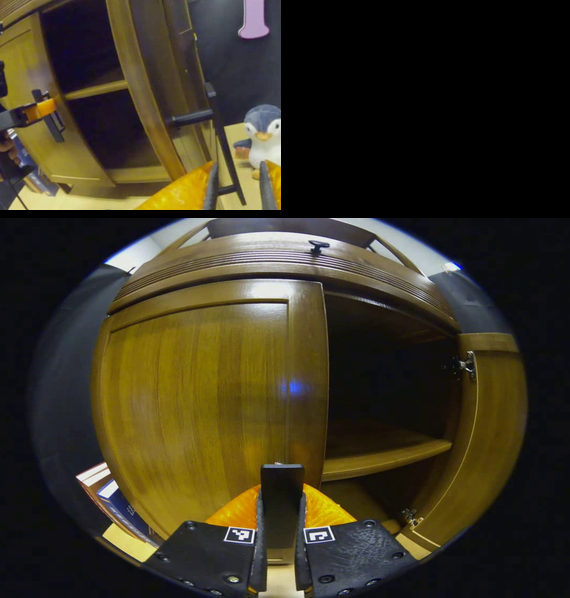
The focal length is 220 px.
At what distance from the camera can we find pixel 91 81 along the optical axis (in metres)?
0.510

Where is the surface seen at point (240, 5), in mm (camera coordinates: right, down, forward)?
(407, -507, 786)

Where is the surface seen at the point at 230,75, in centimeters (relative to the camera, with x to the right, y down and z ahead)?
(42.2, -15.7, 95.4)

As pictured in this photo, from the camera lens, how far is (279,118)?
0.405 metres

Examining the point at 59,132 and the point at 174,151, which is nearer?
the point at 174,151

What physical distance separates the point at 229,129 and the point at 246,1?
2.103 feet

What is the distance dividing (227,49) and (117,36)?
3.070 ft

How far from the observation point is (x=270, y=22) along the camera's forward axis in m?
0.774

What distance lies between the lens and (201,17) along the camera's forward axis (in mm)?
873

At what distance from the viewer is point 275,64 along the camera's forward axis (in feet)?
2.791

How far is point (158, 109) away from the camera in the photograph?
105 millimetres

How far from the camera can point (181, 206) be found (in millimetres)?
93

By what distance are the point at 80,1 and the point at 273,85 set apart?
94.0 centimetres

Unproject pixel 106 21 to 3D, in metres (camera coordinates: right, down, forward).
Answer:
(-0.130, -0.284, 0.641)

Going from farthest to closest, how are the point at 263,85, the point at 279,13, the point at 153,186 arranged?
the point at 263,85 > the point at 279,13 > the point at 153,186

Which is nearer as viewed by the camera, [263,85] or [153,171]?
[153,171]

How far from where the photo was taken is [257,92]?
3.101ft

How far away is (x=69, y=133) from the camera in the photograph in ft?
1.709

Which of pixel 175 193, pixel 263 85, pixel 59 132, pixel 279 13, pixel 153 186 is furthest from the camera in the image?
pixel 263 85

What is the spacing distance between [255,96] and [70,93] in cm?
87.5

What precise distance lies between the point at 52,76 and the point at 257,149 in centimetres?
52.2

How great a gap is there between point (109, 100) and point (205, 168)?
27.15 inches
